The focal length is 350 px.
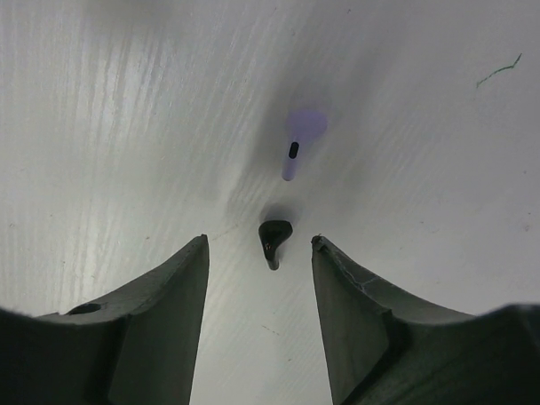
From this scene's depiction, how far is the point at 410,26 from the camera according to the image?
12.4 cm

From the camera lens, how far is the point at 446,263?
0.185 metres

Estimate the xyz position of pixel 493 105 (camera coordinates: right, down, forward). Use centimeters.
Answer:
(9.0, -3.9, 13.9)

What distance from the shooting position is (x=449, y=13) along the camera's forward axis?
4.80 inches

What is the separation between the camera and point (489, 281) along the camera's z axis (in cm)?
19.2

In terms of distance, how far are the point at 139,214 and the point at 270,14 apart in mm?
108

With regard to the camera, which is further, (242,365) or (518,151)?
(242,365)

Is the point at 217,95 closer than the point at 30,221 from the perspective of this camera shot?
Yes

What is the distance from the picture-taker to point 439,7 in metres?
0.121

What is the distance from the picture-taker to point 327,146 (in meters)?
0.149

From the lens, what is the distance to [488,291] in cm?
19.6

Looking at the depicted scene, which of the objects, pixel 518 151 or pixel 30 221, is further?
pixel 30 221

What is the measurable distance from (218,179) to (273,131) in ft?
0.113

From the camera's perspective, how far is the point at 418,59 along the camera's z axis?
130 mm

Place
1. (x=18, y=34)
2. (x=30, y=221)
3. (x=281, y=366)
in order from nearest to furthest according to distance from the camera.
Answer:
(x=18, y=34) < (x=30, y=221) < (x=281, y=366)

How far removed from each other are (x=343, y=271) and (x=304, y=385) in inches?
7.38

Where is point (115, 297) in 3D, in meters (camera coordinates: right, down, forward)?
(-0.038, 0.023, 0.084)

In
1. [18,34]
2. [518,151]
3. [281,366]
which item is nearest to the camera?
[18,34]

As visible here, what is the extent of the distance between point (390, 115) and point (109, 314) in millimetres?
124

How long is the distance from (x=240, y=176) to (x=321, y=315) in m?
0.070

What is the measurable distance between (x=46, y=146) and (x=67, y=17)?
0.184 feet

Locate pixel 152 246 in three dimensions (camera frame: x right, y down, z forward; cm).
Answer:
(-6.2, 2.3, 18.1)

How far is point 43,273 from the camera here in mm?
192
